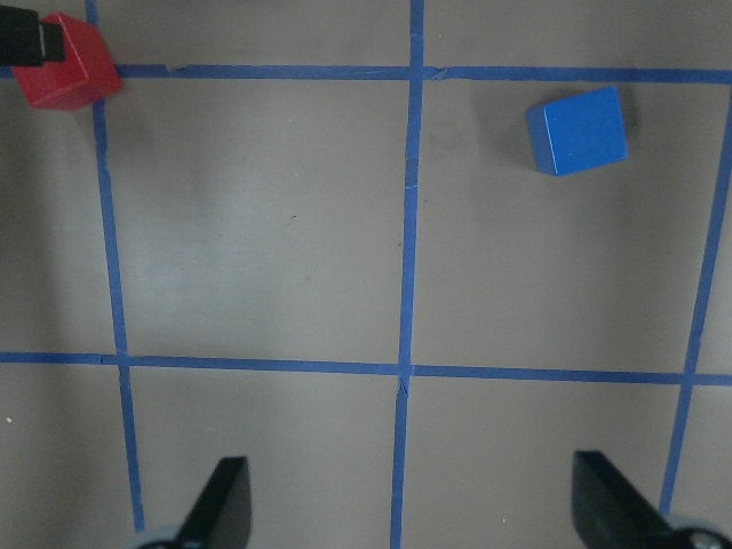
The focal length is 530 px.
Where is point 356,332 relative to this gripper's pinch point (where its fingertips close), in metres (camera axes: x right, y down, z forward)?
(-0.022, -0.009, 0.289)

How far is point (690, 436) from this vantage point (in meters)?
0.46

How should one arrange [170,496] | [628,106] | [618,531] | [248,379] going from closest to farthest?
[618,531], [628,106], [248,379], [170,496]

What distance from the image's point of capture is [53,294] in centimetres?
45.4

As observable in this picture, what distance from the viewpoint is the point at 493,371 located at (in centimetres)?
45.2

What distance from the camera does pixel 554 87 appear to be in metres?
0.40

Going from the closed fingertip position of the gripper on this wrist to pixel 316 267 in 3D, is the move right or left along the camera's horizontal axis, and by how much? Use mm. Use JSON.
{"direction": "left", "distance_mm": 55}

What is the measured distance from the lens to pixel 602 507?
0.13 m

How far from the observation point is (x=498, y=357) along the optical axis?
1.472ft

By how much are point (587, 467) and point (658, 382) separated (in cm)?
36.7

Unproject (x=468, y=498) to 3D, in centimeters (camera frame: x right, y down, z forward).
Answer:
(9.1, 20.3, 48.2)

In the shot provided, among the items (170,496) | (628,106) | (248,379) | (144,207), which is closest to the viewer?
(628,106)

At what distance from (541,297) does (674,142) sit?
153 millimetres

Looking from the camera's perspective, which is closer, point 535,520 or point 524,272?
point 524,272

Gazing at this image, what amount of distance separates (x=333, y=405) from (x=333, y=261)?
0.13m

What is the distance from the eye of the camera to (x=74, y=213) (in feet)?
1.43

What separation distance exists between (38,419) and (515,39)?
519 millimetres

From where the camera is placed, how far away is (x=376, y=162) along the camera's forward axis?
1.362 ft

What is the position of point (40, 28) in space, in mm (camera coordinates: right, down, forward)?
(-190, -143, 305)

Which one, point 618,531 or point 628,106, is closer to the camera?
point 618,531

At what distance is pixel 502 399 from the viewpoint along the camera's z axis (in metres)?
0.46

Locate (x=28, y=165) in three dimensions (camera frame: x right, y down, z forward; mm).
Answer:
(-275, -88, 429)

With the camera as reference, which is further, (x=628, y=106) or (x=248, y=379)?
(x=248, y=379)

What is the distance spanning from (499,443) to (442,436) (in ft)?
0.17

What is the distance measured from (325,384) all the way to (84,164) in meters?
0.27

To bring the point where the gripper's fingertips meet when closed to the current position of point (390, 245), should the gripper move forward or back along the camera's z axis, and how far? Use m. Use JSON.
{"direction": "forward", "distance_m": 0.270}

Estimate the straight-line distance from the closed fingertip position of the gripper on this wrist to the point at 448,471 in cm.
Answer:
34.3
